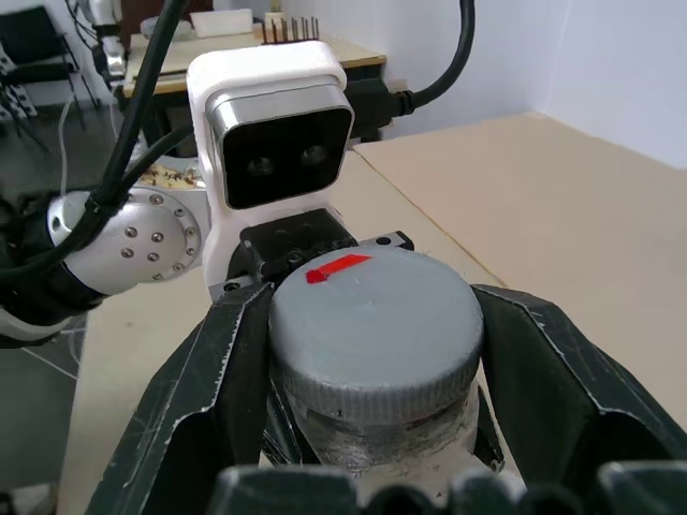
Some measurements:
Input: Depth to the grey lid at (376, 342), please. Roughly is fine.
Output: 8 cm
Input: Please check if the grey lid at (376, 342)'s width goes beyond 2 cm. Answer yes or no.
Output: yes
